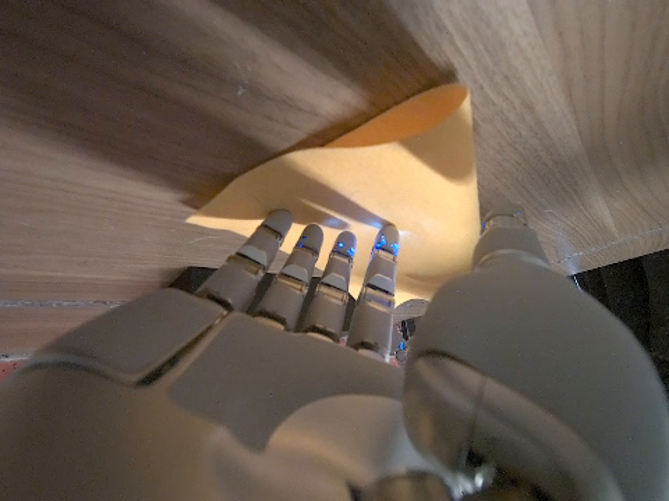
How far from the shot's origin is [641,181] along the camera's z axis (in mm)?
193

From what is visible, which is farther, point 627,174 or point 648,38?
point 627,174

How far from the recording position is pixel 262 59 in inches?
3.21

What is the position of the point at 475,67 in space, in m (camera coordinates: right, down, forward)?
(0.043, -0.051, 0.094)

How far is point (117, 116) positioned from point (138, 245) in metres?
0.08

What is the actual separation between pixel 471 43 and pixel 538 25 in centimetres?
1.8

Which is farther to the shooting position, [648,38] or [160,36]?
[648,38]

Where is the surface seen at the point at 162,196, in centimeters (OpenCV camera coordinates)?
(-6.6, -1.9, 12.3)

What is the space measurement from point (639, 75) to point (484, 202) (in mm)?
77

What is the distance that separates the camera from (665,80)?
0.11 metres

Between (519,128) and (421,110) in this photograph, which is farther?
(519,128)

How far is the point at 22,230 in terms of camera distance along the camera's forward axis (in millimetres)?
126

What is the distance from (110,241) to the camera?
14.4cm

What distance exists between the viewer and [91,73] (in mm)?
77

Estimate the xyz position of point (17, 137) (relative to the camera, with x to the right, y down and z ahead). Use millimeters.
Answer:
(-87, -29, 89)

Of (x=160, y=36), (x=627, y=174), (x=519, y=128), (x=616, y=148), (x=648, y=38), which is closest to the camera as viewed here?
(x=160, y=36)

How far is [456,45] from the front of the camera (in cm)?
8.7

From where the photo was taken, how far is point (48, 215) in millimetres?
121

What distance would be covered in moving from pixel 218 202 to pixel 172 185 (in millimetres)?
18

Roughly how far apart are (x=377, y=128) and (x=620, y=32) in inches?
2.98

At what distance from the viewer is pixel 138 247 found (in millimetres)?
152

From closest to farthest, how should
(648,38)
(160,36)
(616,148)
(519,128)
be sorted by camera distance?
(160,36) < (648,38) < (519,128) < (616,148)
